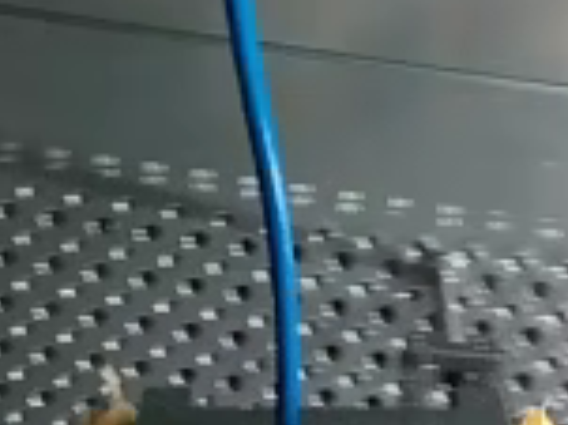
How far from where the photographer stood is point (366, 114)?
44.5 centimetres

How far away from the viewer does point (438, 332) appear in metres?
0.442

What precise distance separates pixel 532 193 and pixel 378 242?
6.4 cm

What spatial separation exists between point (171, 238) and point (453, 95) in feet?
0.416

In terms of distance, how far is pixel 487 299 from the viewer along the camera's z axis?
45.6 cm

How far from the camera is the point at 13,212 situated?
46.9 cm

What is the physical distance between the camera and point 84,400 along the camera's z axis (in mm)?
483

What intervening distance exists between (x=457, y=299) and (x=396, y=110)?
0.263ft

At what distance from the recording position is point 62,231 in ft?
1.531

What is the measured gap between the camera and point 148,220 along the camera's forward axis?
18.20 inches

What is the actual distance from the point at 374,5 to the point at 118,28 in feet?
0.328

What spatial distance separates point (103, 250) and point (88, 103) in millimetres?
60

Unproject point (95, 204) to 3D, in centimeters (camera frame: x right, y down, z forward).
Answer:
(-7.6, -0.3, 46.3)

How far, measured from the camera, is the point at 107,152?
45.8 centimetres

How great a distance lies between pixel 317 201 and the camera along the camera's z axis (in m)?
0.454

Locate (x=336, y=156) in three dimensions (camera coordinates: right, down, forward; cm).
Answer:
(2.1, -2.2, 45.0)

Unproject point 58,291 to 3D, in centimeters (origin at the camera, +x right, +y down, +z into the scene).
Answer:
(-9.4, 3.3, 47.3)

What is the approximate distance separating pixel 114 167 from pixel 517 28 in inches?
6.56
